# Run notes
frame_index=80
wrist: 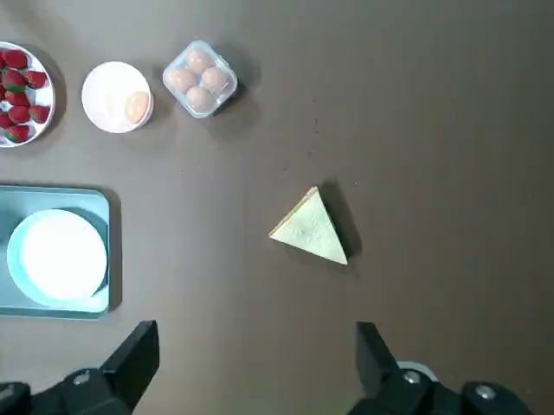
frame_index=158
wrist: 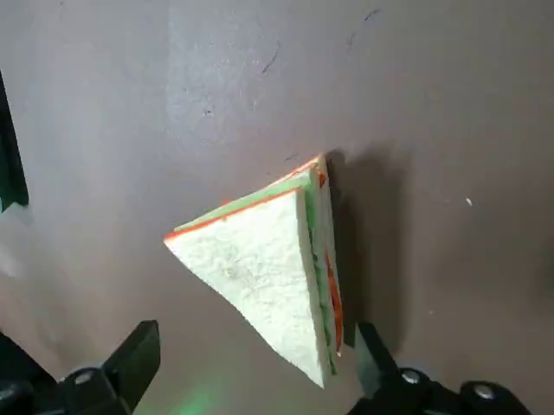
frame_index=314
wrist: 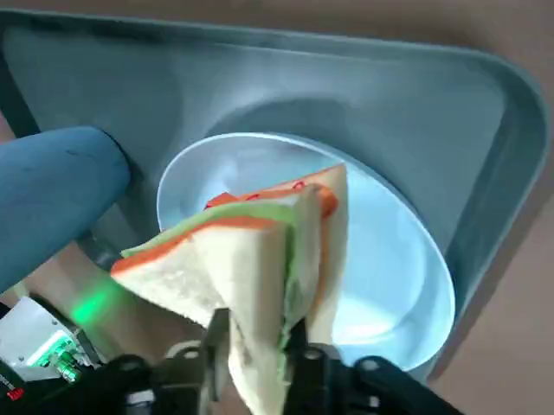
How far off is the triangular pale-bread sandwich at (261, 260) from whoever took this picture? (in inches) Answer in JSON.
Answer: {"answer_in": 4.0}
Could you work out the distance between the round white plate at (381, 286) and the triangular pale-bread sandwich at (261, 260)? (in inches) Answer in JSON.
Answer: {"answer_in": 4.5}
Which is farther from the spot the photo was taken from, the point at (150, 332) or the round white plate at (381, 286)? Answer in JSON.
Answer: {"answer": "point at (150, 332)"}
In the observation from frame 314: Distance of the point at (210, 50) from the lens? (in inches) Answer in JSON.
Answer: {"answer_in": 6.3}
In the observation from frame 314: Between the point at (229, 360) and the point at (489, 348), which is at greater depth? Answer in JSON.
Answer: {"answer": "point at (489, 348)"}
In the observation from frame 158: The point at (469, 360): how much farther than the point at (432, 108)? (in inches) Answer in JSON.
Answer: {"answer_in": 1.7}
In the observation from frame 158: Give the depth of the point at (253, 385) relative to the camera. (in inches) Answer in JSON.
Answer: {"answer_in": 13.4}
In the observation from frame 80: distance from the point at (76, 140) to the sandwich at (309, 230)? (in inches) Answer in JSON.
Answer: {"answer_in": 18.1}
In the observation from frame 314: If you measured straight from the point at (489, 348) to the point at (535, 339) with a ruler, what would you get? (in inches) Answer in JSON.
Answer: {"answer_in": 1.0}
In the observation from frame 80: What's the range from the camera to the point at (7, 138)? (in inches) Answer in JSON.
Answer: {"answer_in": 23.8}
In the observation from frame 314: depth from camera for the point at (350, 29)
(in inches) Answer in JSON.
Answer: {"answer_in": 5.2}
